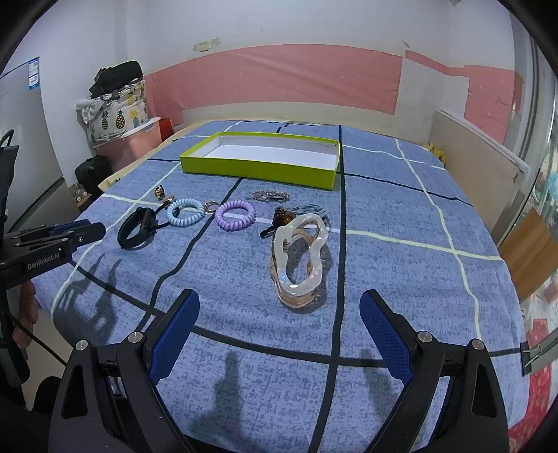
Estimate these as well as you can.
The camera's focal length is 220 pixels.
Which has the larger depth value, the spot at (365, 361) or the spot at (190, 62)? the spot at (190, 62)
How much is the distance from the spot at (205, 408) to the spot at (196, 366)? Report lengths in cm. about 3.5 centimetres
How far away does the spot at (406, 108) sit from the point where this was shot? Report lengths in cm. about 108.7 centimetres
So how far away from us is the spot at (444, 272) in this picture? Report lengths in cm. about 19.4 centimetres
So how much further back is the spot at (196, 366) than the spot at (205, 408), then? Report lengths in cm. about 2.4 centimetres
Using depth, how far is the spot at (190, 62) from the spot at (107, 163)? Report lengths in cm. about 103.5 centimetres
